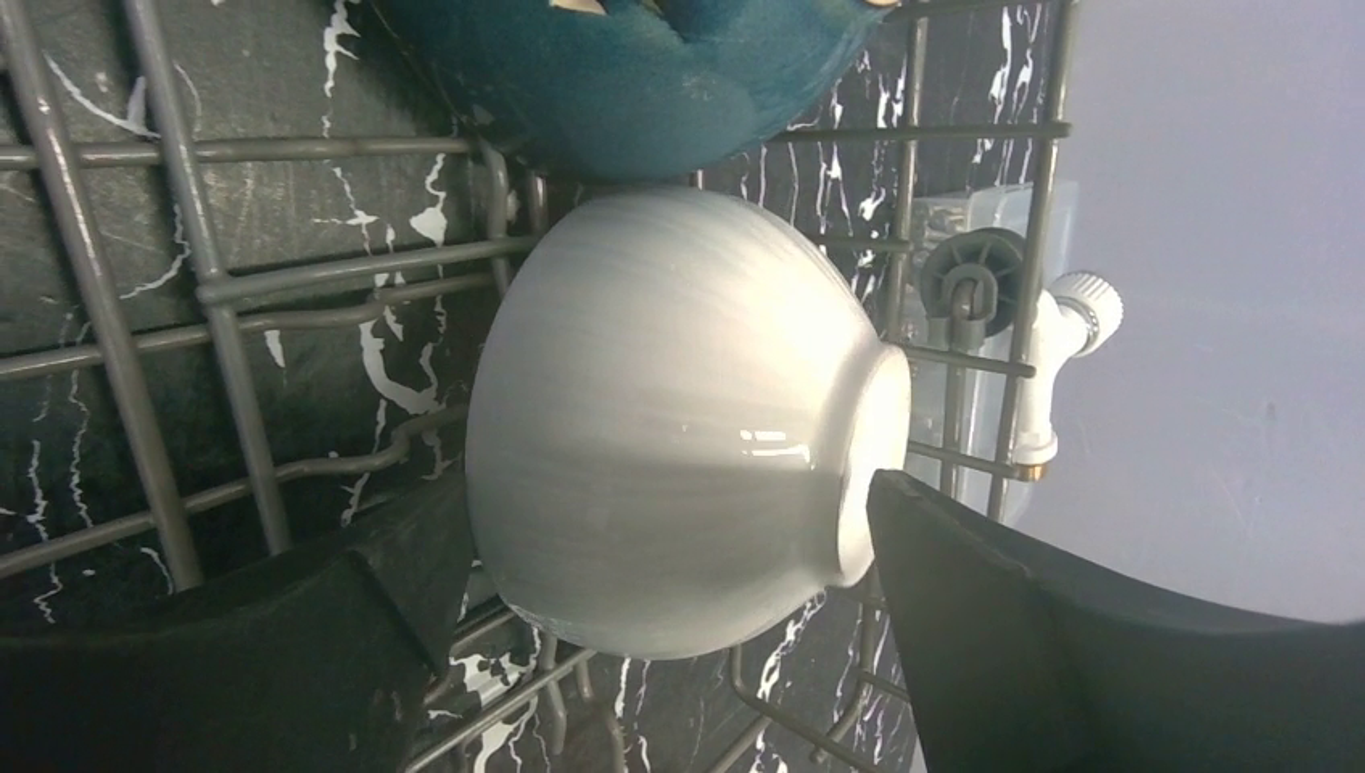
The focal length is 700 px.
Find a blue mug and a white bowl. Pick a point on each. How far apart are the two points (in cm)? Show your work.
Blue mug: pixel (618, 89), depth ≈ 11.2 cm
White bowl: pixel (689, 409), depth ≈ 12.2 cm
Difference in the image plane ≈ 5.3 cm
Depth difference = 12.2 − 11.2 = 1.0 cm
Total distance = √(difference in the image plane² + depth difference²) = √(5.3² + 1.0²) = 5.4 cm
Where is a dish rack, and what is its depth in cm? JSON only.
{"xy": [53, 157], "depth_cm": 10.0}
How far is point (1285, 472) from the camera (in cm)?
40.9
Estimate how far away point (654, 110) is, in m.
0.12
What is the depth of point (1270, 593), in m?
0.41
